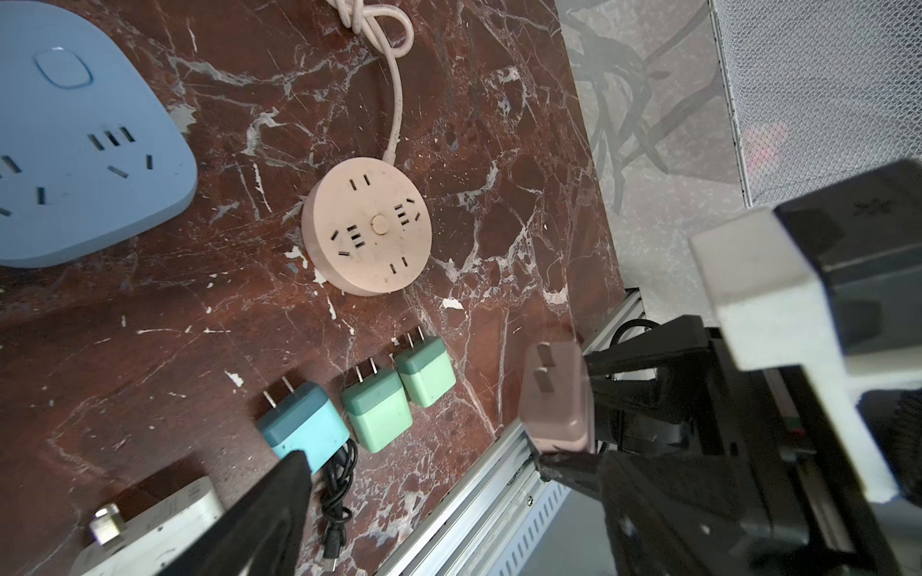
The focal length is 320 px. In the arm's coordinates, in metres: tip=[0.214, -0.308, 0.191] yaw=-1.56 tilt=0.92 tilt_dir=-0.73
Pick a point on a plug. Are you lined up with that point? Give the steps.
Plug: pixel (302, 423)
Going straight down, the gripper lands at: (292, 401)
Offset right in the picture ≈ 0.007 m
Offset up in the picture ≈ -0.013 m
Picture right, in the arm's axes = (cos(yaw), sin(yaw)) = (cos(-1.56), sin(-1.56)) = (0.011, -1.000)
Picture up, in the arm's axes = (-sin(yaw), cos(yaw)) = (1.000, 0.011)
Move = offset right × picture right + offset up × picture up = 0.007 × (0.011, -1.000) + (-0.013) × (1.000, 0.011) = (-0.013, -0.007) m
Goal = tip + move = (0.214, -0.308) + (-0.013, -0.007) = (0.201, -0.315) m
Distance to move = √((-0.013)² + (-0.007)²) = 0.015 m
Lined up (within 0.02 m)? 0.015 < 0.02, so yes
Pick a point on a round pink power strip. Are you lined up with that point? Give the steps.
Round pink power strip: pixel (366, 226)
Going straight down, the gripper lands at: (292, 401)
Offset right in the picture ≈ 0.042 m
Offset up in the picture ≈ 0.119 m
Picture right, in the arm's axes = (cos(yaw), sin(yaw)) = (cos(-1.56), sin(-1.56)) = (0.011, -1.000)
Picture up, in the arm's axes = (-sin(yaw), cos(yaw)) = (1.000, 0.011)
Move = offset right × picture right + offset up × picture up = 0.042 × (0.011, -1.000) + 0.119 × (1.000, 0.011) = (0.119, -0.041) m
Goal = tip + move = (0.214, -0.308) + (0.119, -0.041) = (0.333, -0.349) m
Distance to move = √(0.119² + (-0.041)²) = 0.126 m
Lined up (within 0.02 m)? 0.126 ≥ 0.02, so no
